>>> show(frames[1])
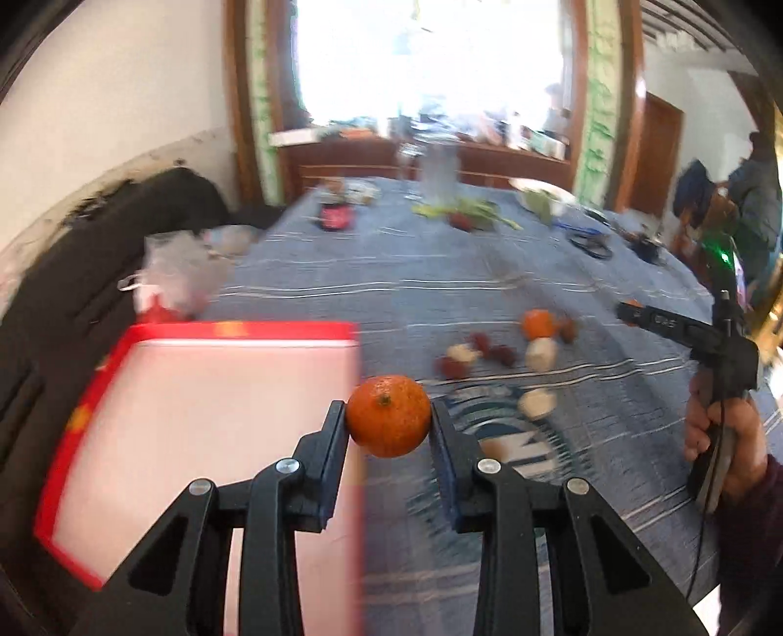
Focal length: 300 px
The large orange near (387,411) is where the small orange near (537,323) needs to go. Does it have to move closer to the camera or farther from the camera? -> Closer.
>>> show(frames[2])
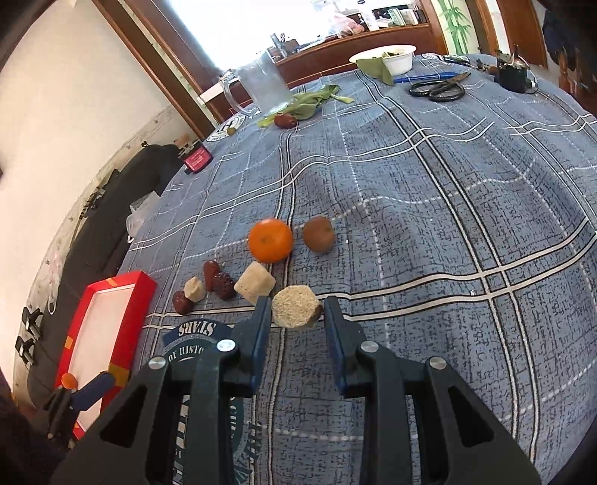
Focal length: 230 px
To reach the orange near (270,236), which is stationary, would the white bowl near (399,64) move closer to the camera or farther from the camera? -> Closer.
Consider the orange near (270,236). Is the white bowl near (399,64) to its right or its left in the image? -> Right.
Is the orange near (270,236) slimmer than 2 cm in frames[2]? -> No.
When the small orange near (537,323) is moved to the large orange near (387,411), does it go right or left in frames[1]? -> Left.
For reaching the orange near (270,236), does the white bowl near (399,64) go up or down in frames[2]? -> Down.
